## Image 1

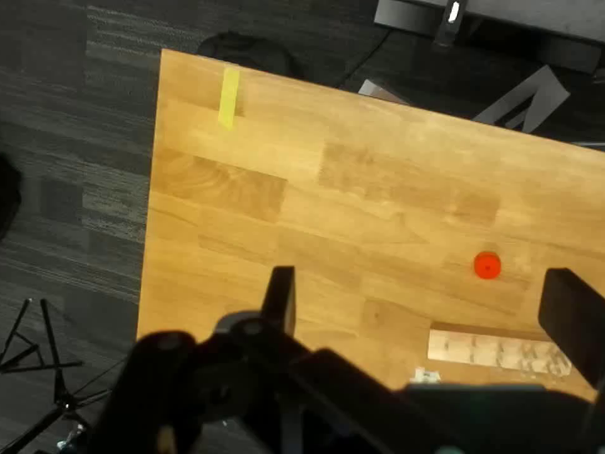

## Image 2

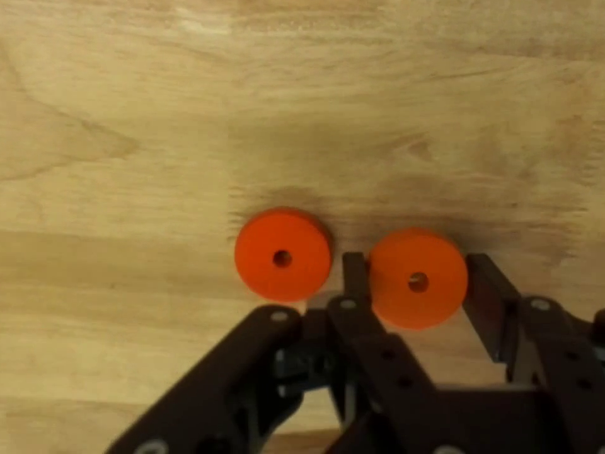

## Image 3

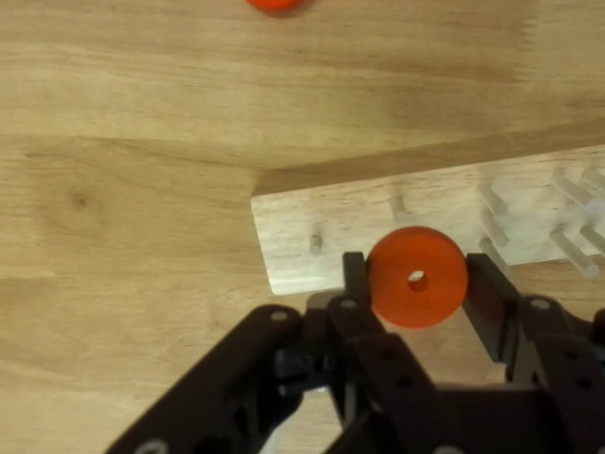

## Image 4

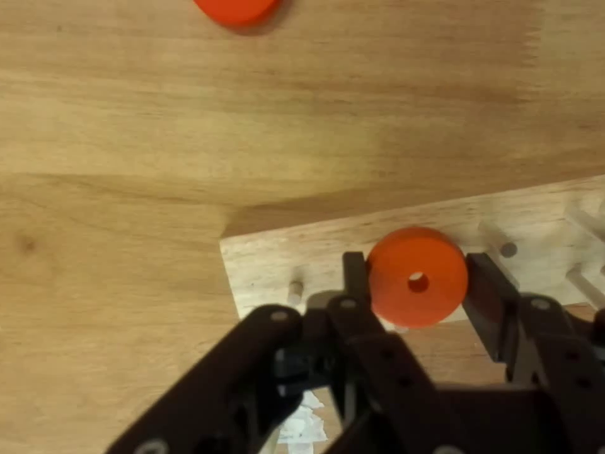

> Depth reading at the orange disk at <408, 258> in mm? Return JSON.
{"estimate_mm": 154}
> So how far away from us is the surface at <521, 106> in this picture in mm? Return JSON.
{"estimate_mm": 174}
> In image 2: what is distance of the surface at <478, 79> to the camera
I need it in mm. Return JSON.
{"estimate_mm": 156}
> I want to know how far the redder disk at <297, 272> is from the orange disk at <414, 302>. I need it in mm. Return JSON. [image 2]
{"estimate_mm": 44}
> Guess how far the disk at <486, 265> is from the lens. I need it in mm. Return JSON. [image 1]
{"estimate_mm": 678}
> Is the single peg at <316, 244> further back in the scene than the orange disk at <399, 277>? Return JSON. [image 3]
{"estimate": true}
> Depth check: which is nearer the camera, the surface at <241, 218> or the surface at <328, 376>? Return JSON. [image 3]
{"estimate": "surface at <328, 376>"}
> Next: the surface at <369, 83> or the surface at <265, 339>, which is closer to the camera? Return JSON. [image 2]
{"estimate": "surface at <265, 339>"}
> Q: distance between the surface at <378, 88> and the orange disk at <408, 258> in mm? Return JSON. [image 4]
{"estimate_mm": 68}
